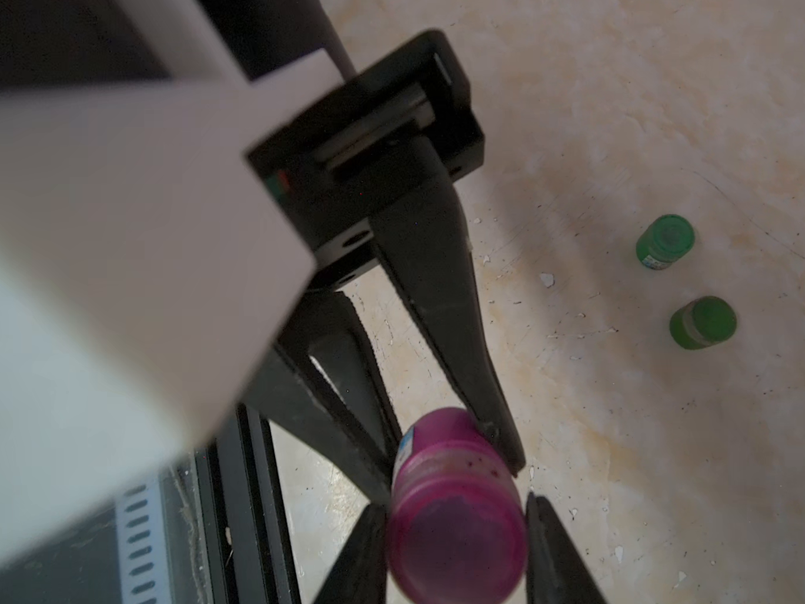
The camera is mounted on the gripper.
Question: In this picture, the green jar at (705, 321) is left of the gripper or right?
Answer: right

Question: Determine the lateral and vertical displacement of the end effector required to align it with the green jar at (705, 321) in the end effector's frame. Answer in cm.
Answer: right by 18.4 cm, down by 5.5 cm

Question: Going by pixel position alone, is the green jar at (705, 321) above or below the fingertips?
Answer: above

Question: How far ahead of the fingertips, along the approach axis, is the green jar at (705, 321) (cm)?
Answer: 19.0 cm

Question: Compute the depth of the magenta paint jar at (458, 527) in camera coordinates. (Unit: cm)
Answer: 8.6 cm

